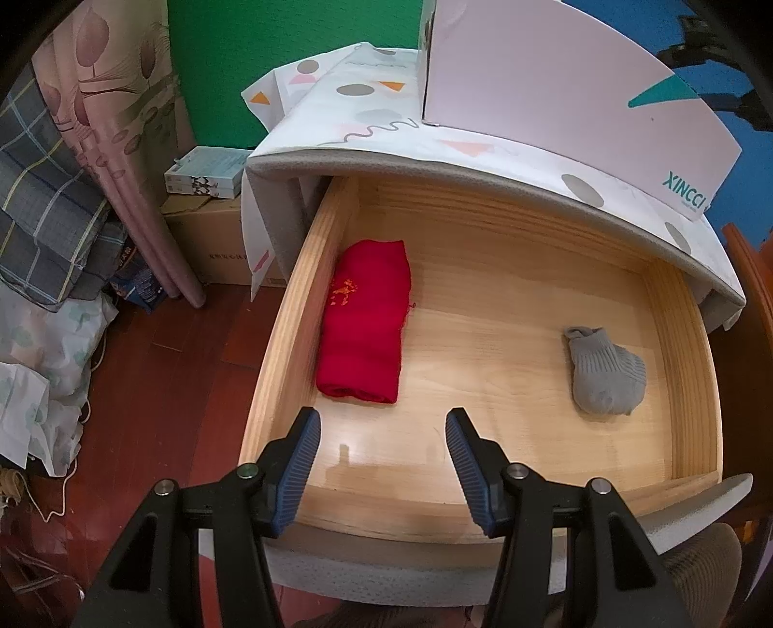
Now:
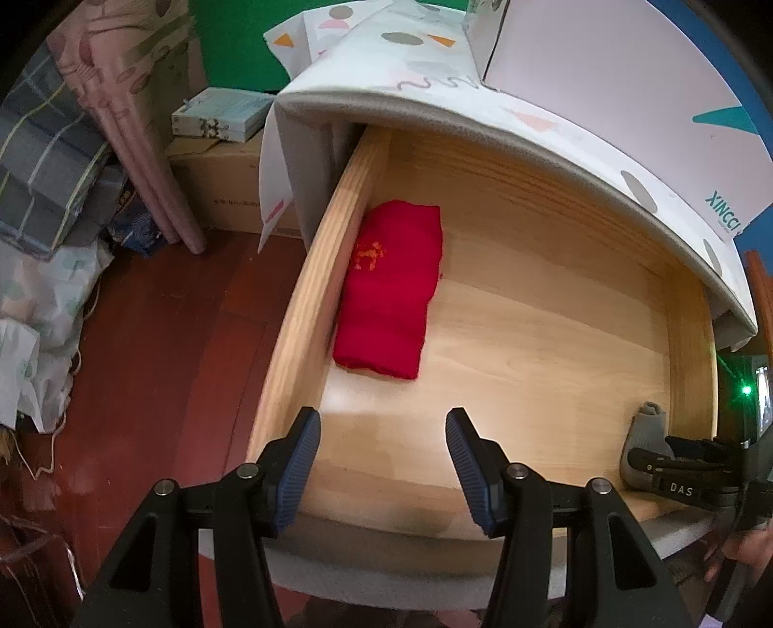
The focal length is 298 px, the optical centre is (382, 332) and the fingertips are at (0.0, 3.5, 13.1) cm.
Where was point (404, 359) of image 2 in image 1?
[383, 383]
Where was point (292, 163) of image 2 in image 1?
[267, 217]
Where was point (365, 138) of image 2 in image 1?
[331, 187]
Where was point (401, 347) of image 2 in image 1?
[379, 373]
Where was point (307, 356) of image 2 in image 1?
[288, 385]
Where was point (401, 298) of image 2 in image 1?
[375, 327]
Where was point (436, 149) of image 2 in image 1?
[398, 189]
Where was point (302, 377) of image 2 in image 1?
[284, 403]
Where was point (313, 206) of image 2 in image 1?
[290, 254]
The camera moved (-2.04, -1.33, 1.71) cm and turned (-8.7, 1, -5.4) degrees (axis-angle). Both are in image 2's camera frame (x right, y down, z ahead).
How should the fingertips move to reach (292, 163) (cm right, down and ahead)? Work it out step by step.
Same point in image 1: (267, 217)
Lens distortion: large, but it mostly cancels out here
Corrected for the turn = (267, 217) rotated by (8.7, -1, 5.4) degrees = (266, 148)
Shift in x = 266 - 292 = -26 px
Pixels from centre = 266 - 382 = -116 px
Depth = (focal length * move right - pixels from centre * move ahead) / shift = (298 * (-2.04) - (-116) * 1.71) / (-26) = (-607.92 - (-198.36)) / (-26) = -409.56 / (-26) = 15.8 cm
Right of the camera ≈ -5.6 cm
Down from the camera ≈ -10.6 cm
From the fingertips = (right, down, depth) - fingertips = (-5.6, -10.6, 15.8) - (0.0, 3.5, 13.1) = (-5.6, -14.1, 2.7) cm
Between the fingers? no
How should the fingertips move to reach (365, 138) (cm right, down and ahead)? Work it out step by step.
Same point in image 1: (331, 187)
Lens distortion: large, but it mostly cancels out here
Corrected for the turn = (331, 187) rotated by (8.7, -1, 5.4) degrees = (338, 121)
Shift in x = 338 - 365 = -27 px
Pixels from centre = 338 - 382 = -44 px
Depth = (focal length * move right - pixels from centre * move ahead) / shift = (298 * (-2.04) - (-44) * 1.71) / (-27) = (-607.92 - (-75.24)) / (-27) = -532.68 / (-27) = 19.7 cm
Right of the camera ≈ -1.3 cm
Down from the camera ≈ -15.2 cm
From the fingertips = (right, down, depth) - fingertips = (-1.3, -15.2, 19.7) - (0.0, 3.5, 13.1) = (-1.3, -18.7, 6.6) cm
Between the fingers? no
